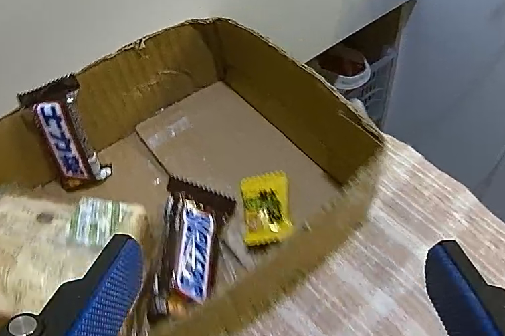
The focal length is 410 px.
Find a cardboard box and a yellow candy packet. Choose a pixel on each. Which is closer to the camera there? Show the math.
Cardboard box: at (157, 110), depth ≈ 29.4 cm
Yellow candy packet: at (265, 194), depth ≈ 23.4 cm
Depths: 23.4 < 29.4
Closer: yellow candy packet
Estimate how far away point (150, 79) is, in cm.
28.0
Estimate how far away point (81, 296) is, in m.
0.079
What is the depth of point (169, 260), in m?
0.191
